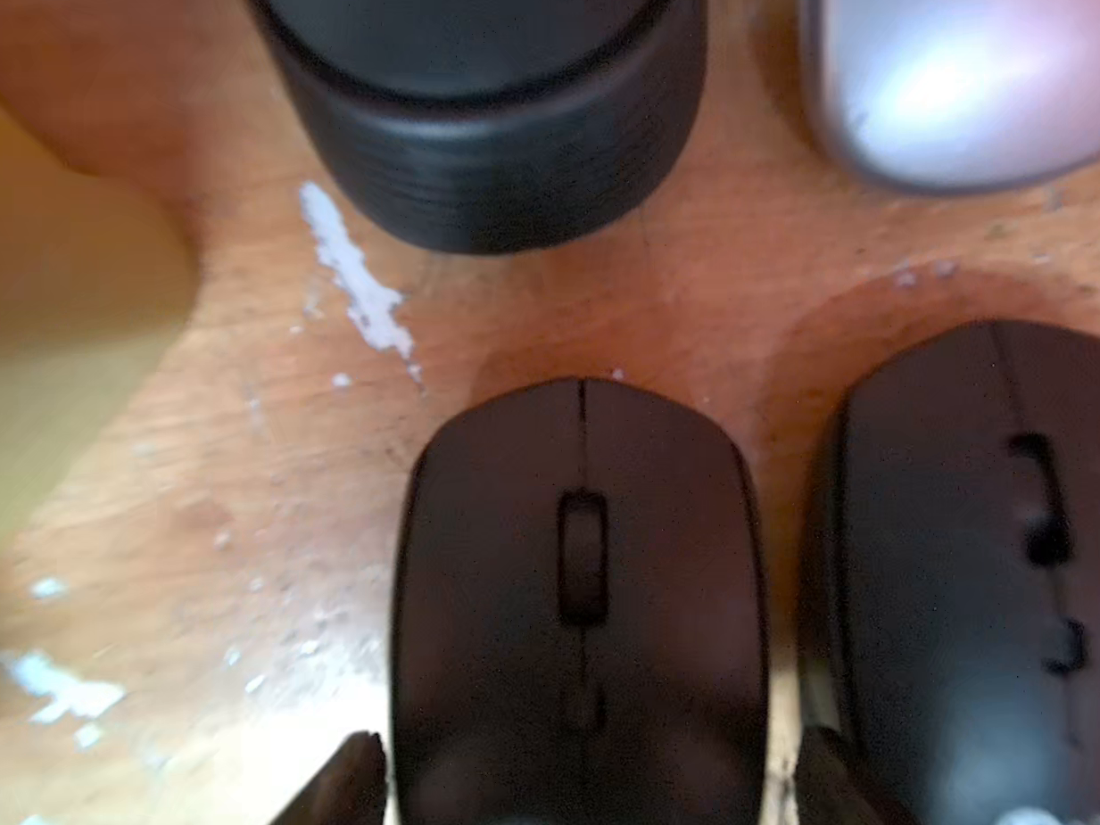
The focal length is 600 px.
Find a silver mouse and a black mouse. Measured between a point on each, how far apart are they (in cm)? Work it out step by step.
Silver mouse: at (1002, 25), depth ≈ 7.7 cm
Black mouse: at (580, 616), depth ≈ 8.3 cm
Offset across the image ≈ 9.1 cm
Depth offset = 8.3 - 7.7 = 0.6 cm
Straight-line distance = sqrt(offset across the image^2 + depth offset^2) = sqrt(9.1^2 + 0.6^2) = 9.1 cm
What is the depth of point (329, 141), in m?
0.076
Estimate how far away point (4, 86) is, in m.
0.091
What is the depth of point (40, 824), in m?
0.116
